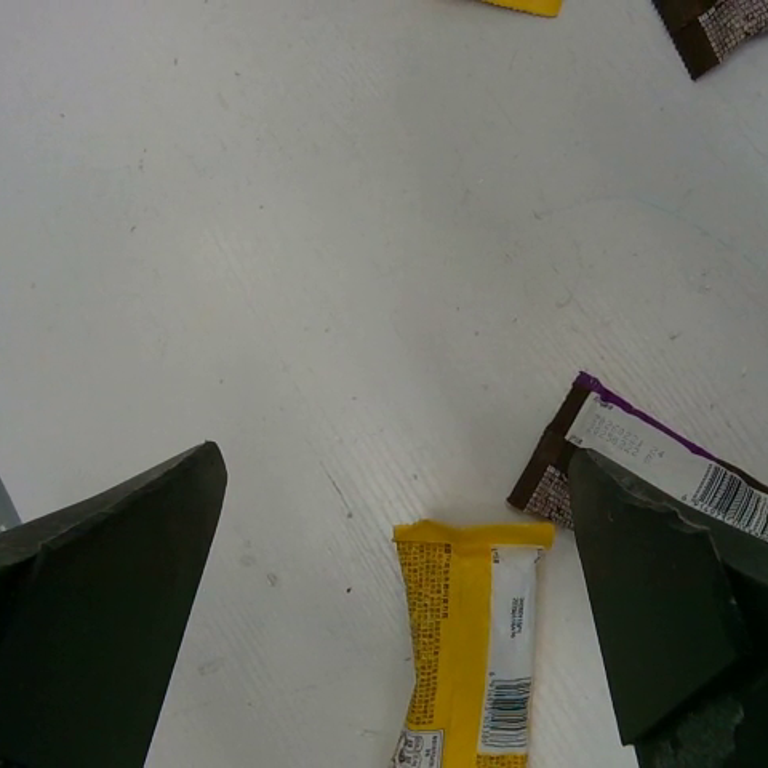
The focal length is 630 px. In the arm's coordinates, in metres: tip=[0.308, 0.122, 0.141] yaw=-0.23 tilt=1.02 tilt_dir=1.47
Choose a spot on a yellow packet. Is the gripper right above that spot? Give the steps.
Yellow packet: pixel (469, 663)
Spot straight below the gripper: (466, 465)
Offset right in the image ≈ 0.004 m
Offset up in the image ≈ -0.076 m
Image right, in the arm's axes = (cos(yaw), sin(yaw)) = (cos(-0.23), sin(-0.23)) = (0.974, -0.228)
Image up, in the arm's axes = (-sin(yaw), cos(yaw)) = (0.228, 0.974)
Move = offset right · image right + offset up · image up = 0.004 · (0.974, -0.228) + (-0.076) · (0.228, 0.974) = (-0.013, -0.075) m
Goal = tip + move = (0.308, 0.122) + (-0.013, -0.075) = (0.295, 0.047) m
Length of the move = √((-0.013)² + (-0.075)²) = 0.076 m
Lined up (within 0.02 m)? 0.076 ≥ 0.02, so no
